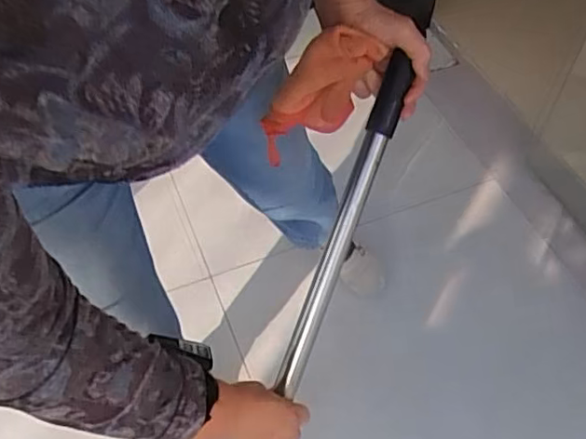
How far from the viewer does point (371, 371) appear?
1245 millimetres

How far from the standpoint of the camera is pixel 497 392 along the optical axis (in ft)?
4.119

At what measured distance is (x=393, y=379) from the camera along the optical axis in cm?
123.7

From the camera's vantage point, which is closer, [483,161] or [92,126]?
[92,126]

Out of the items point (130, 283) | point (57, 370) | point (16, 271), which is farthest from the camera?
point (130, 283)

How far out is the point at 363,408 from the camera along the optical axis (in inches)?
47.54

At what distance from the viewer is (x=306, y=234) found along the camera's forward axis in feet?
3.827

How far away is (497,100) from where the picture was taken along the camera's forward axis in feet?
5.630

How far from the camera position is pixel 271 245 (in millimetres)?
1508

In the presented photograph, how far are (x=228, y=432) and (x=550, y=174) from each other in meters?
1.306

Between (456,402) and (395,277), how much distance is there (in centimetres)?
30.7

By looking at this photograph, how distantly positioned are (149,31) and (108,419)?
0.991 feet

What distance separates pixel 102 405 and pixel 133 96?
0.253 meters

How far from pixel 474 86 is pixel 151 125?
1.631m

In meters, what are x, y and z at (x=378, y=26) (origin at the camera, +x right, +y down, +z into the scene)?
(0.085, -0.192, 0.575)

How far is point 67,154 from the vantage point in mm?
254

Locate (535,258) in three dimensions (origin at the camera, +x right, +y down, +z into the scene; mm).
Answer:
(624, 100, 1470)

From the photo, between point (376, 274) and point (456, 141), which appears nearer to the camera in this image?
point (376, 274)

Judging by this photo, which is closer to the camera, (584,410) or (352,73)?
(352,73)

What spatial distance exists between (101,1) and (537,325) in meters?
1.351

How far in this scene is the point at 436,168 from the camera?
62.12 inches

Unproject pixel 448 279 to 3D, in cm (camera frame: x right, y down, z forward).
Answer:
(37.9, 14.7, 140.3)

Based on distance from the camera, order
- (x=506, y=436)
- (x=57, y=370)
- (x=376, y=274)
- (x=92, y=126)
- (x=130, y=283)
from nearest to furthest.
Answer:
1. (x=92, y=126)
2. (x=57, y=370)
3. (x=130, y=283)
4. (x=506, y=436)
5. (x=376, y=274)
